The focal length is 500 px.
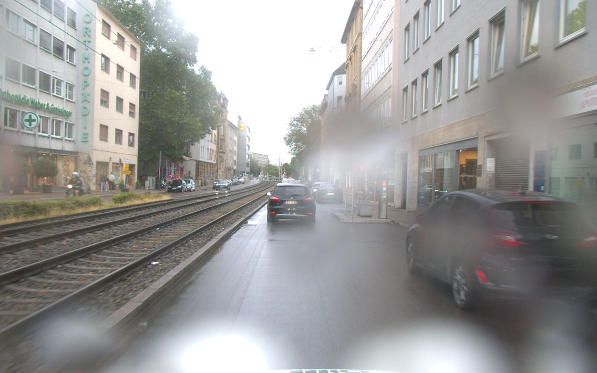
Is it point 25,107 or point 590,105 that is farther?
point 25,107

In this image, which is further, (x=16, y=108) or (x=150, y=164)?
(x=150, y=164)

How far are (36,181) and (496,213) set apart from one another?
4053 centimetres

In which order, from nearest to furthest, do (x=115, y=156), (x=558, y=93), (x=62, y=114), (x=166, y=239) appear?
1. (x=558, y=93)
2. (x=166, y=239)
3. (x=62, y=114)
4. (x=115, y=156)

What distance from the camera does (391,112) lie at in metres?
30.7

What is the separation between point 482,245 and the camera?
234 inches

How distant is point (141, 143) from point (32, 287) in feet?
211

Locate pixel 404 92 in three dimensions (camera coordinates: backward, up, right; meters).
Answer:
(-28.86, 4.97, 5.83)

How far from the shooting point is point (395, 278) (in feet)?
26.9

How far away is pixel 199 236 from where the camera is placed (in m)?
14.1

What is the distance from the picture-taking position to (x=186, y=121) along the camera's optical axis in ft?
207

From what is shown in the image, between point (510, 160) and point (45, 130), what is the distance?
124ft

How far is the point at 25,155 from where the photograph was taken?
39.0 metres

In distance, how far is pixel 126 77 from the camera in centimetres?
5514

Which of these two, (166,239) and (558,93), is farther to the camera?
(166,239)

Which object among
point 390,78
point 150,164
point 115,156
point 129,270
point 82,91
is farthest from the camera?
point 150,164

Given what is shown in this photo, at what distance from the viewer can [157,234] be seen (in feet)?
48.7

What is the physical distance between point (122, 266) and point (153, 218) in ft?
36.6

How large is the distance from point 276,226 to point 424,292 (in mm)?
10358

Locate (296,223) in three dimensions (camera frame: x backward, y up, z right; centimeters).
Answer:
(-1776, -133, -24)

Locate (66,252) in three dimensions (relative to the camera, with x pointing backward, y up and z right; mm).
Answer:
(-10532, -1388, -4975)

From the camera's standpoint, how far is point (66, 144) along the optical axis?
44265mm

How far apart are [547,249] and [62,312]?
564 centimetres
